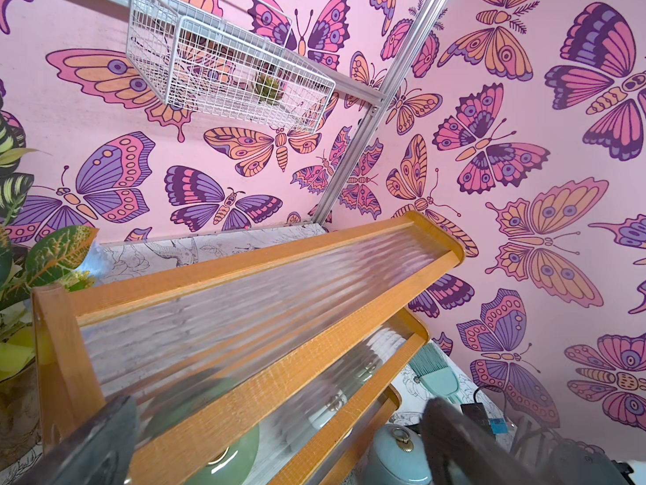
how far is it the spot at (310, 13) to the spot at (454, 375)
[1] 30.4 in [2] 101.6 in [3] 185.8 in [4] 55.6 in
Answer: 1
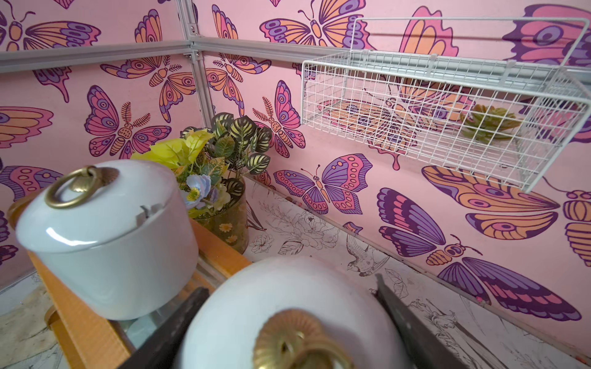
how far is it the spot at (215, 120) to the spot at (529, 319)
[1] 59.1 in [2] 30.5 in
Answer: 2
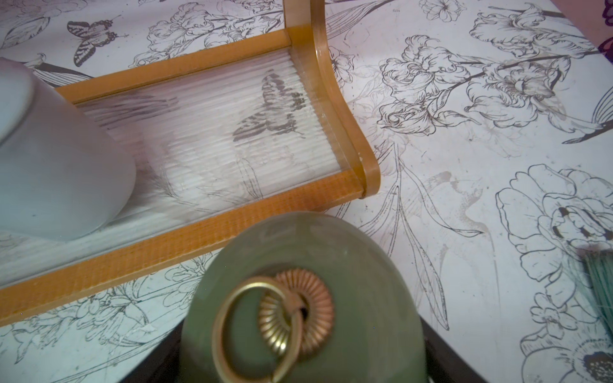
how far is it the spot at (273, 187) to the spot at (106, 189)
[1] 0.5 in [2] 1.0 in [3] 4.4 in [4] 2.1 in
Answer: 3
